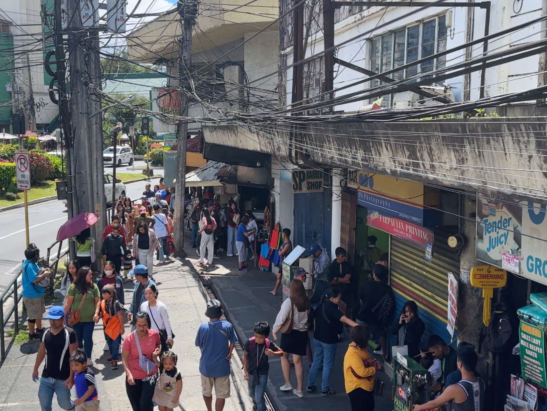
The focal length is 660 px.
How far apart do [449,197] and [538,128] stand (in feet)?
12.5

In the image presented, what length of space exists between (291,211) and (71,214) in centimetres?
547

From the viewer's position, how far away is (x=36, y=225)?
24.5 metres

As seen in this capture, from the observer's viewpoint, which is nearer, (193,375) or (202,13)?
(193,375)

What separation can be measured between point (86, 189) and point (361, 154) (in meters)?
8.17

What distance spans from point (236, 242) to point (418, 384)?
10.7 meters

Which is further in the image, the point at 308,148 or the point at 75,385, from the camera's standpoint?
the point at 308,148

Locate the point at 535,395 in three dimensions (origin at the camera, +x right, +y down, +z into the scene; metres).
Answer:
(2.67, 1.94, 6.94)

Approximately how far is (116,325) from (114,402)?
125 cm

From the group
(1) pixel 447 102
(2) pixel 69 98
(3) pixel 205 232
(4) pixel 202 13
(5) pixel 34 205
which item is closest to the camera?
(1) pixel 447 102

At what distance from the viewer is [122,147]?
187 ft

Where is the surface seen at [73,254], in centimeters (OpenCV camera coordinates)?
(-464, 114, 1498)

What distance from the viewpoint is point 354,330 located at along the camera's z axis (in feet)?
24.9

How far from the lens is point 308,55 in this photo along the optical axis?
16.2 m

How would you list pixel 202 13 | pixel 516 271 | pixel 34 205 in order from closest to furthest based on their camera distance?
1. pixel 516 271
2. pixel 202 13
3. pixel 34 205

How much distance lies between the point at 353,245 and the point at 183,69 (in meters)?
7.14

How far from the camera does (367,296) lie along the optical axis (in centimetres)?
1040

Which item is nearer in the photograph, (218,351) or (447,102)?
(218,351)

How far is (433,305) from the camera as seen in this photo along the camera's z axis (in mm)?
9808

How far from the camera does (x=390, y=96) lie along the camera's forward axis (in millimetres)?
12900

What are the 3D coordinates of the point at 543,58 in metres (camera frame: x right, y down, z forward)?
(3.23, -1.76, 8.19)

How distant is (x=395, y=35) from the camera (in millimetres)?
12255

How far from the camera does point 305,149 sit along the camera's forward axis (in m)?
10.3
